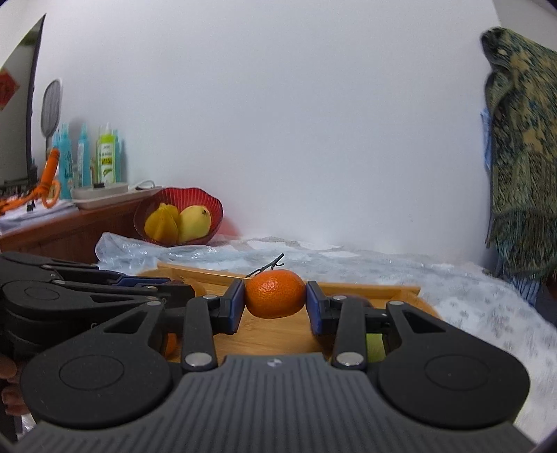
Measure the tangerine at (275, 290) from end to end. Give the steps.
Real size ≈ 3.3 cm
Endpoints: (247, 308), (299, 276)
Size in pixels = √((299 - 247)² + (308 - 276)²) = 61 px
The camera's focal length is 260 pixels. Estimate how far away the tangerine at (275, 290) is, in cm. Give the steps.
Distance = focal length × real size / size in pixels = 260 × 3.3 / 61 = 14.1 cm
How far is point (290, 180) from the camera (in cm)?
65.5
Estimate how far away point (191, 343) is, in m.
0.064
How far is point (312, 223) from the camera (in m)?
0.664
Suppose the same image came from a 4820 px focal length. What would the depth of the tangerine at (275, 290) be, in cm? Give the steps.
Distance = focal length × real size / size in pixels = 4820 × 3.3 / 61 = 260.8 cm
